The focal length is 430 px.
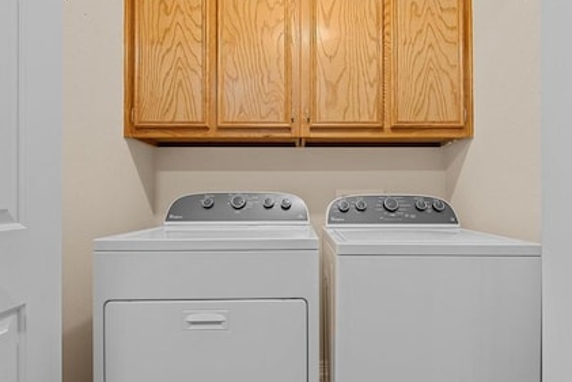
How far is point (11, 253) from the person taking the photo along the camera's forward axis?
898 millimetres

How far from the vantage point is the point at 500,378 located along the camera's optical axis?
1.24m

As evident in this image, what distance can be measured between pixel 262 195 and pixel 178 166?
550 millimetres

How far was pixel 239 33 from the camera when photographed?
198 cm

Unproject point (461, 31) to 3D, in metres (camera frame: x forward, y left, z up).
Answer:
(1.96, -0.81, 0.74)

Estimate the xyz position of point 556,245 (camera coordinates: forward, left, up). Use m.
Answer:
(1.00, -0.65, -0.13)

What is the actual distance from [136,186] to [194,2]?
2.96ft

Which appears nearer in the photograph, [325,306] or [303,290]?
[303,290]

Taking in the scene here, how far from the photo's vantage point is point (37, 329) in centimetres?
99

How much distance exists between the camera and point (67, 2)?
1.54m

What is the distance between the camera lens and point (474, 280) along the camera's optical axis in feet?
4.09

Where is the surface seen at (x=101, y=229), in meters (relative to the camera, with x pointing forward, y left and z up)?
(1.77, 0.75, -0.16)

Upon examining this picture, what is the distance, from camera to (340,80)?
198 cm

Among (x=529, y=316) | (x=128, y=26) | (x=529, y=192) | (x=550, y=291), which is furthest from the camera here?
(x=128, y=26)

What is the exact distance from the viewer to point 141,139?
2.10m

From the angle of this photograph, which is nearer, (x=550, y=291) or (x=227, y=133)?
(x=550, y=291)

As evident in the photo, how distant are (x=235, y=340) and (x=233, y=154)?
120 cm

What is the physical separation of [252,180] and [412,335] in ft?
4.19

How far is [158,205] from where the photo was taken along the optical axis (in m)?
2.31

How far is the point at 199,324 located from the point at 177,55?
1256 mm

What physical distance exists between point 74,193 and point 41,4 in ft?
2.43

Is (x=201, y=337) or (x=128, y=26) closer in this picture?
(x=201, y=337)

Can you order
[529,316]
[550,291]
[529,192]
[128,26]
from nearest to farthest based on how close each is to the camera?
[550,291]
[529,316]
[529,192]
[128,26]
